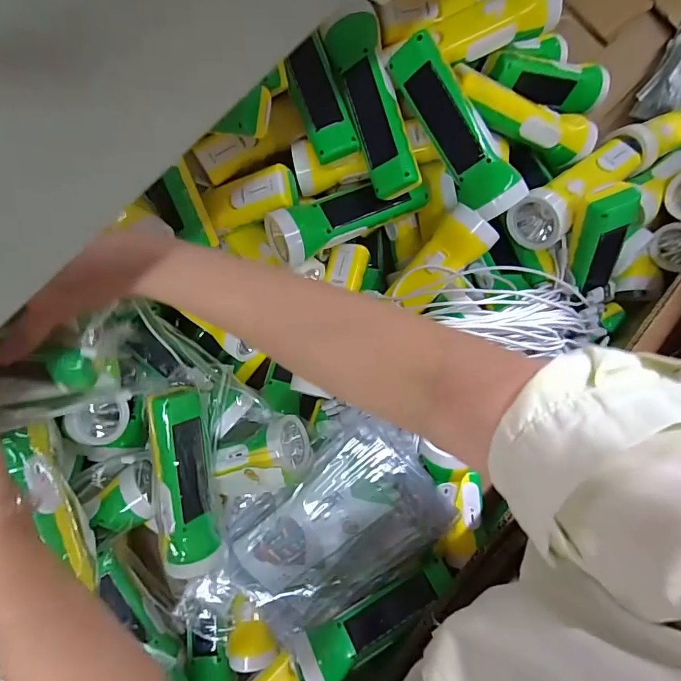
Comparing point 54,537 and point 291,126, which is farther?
point 291,126

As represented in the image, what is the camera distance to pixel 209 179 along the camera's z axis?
402mm

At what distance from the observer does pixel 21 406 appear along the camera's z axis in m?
0.321

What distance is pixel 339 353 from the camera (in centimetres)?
24.1

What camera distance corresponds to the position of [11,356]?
29.2 centimetres

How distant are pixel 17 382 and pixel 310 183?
30.7cm

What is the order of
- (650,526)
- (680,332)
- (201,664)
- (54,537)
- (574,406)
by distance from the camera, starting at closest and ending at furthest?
(650,526) < (574,406) < (54,537) < (680,332) < (201,664)

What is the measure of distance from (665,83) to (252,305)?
53.9cm

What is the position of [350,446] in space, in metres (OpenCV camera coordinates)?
(0.010, 0.102, 0.399)

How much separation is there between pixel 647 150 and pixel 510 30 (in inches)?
7.29

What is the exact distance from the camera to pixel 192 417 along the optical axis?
0.375 m

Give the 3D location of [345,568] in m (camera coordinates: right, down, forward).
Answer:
(0.005, 0.233, 0.426)

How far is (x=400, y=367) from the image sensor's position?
0.759 ft

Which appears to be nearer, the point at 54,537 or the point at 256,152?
the point at 54,537

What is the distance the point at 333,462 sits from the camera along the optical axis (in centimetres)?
40.4

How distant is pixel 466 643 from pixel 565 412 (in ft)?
0.528

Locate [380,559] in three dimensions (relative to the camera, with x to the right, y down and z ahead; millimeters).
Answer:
(40, 221, 420)

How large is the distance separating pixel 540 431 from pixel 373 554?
308 millimetres

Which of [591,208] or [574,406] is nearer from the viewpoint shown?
[574,406]

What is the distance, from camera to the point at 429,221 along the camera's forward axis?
0.436m

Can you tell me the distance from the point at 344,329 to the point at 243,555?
1.055ft

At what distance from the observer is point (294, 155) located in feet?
1.325

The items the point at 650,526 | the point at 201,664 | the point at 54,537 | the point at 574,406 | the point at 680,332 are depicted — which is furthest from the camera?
the point at 201,664
